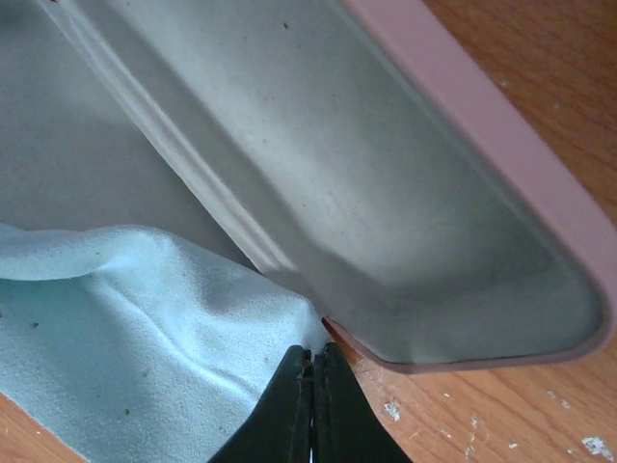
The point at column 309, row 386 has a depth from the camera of 7.6 centimetres.
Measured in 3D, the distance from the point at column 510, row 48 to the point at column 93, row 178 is 12.0 centimetres.
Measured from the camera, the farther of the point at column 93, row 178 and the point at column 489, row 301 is the point at column 93, row 178.
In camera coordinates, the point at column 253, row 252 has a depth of 10.1 centimetres.
